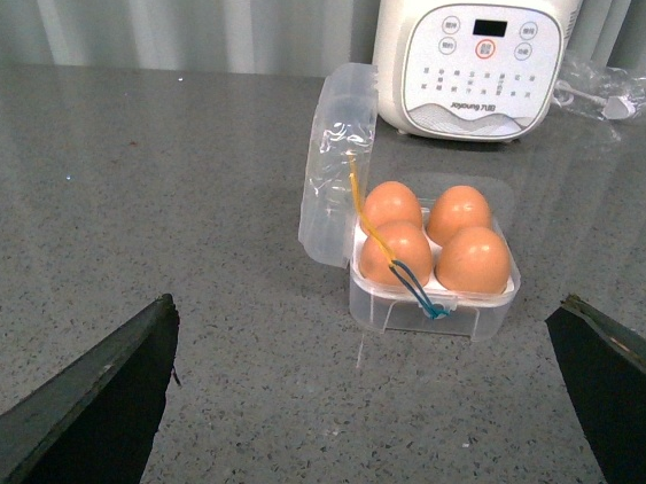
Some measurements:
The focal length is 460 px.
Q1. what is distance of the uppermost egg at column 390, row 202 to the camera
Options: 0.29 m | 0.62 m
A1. 0.29 m

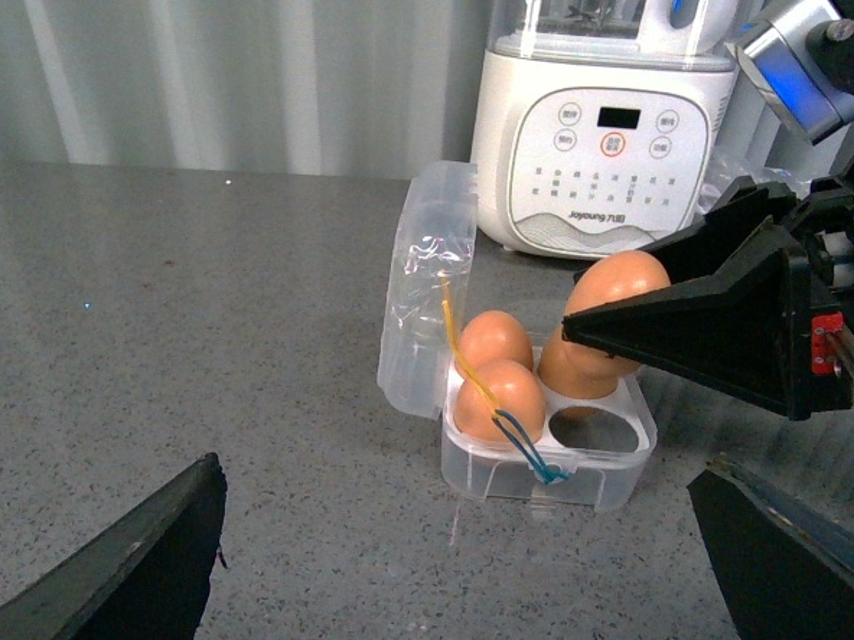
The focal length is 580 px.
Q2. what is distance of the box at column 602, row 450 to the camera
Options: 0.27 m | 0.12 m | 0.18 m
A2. 0.27 m

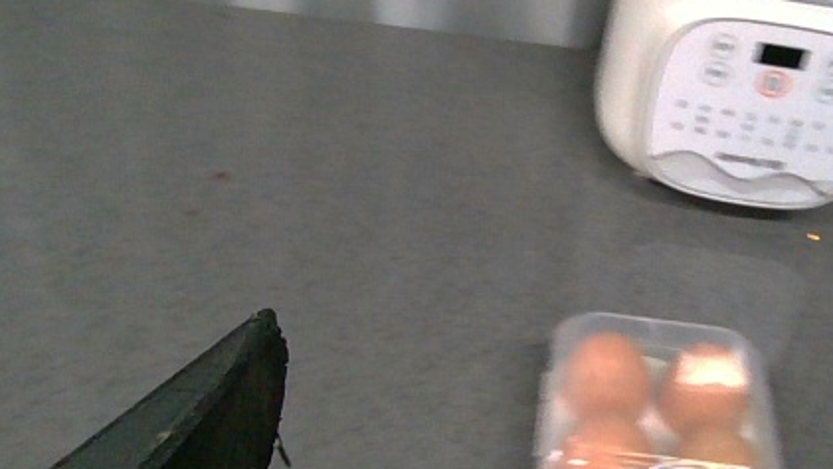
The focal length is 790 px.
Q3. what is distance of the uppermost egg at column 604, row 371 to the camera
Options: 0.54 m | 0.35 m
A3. 0.35 m

